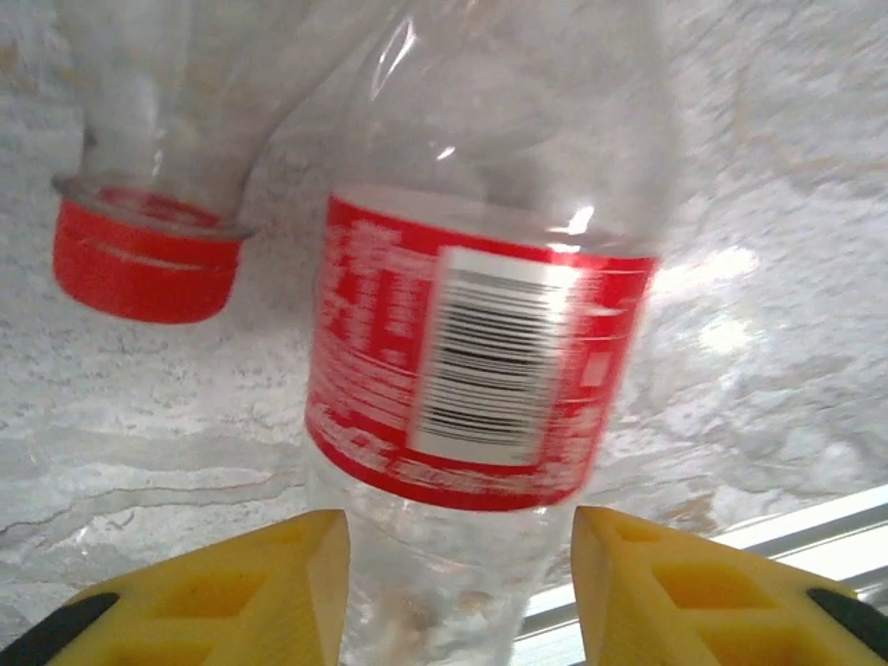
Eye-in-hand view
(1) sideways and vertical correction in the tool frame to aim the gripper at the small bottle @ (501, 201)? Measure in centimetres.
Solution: Right 1.0 centimetres, up 4.3 centimetres.
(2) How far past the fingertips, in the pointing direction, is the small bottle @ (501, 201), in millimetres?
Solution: ~67 millimetres.
